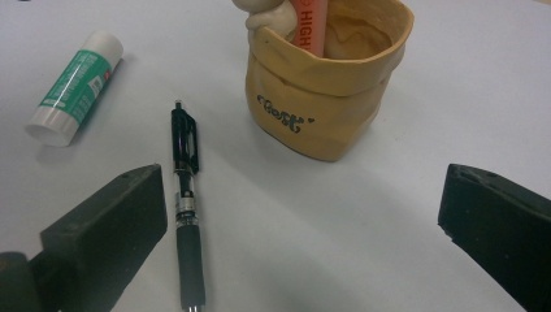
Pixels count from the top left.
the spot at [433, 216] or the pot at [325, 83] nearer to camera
pot at [325, 83]

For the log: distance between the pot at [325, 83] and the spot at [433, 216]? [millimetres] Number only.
97

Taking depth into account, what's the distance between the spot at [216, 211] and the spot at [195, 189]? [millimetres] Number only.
20

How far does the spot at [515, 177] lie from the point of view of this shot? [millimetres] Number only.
166

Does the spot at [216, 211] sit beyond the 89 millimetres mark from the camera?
yep

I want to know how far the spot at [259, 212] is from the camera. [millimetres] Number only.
159

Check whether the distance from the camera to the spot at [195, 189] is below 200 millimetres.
yep

